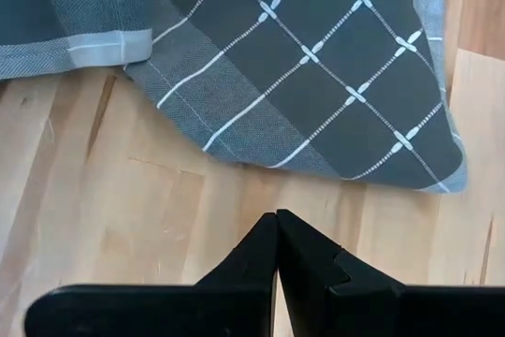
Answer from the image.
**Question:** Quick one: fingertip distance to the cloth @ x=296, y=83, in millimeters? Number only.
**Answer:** 75

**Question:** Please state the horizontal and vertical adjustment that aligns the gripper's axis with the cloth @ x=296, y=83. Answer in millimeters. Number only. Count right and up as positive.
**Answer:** [12, 45]

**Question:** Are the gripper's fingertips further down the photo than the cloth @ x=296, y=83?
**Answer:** yes

